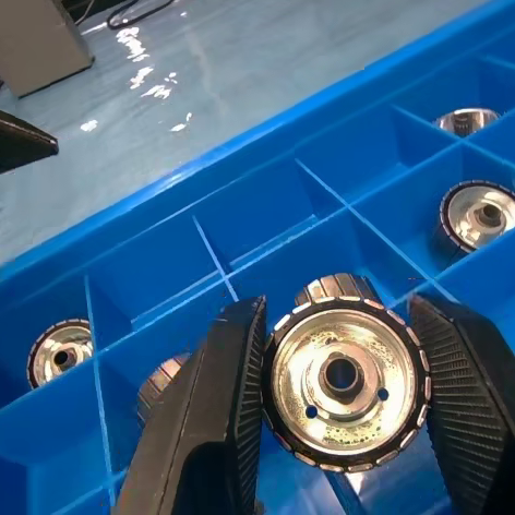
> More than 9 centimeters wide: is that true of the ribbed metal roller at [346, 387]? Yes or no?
no
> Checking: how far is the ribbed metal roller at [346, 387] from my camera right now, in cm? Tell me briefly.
Depth: 8.9 centimeters.
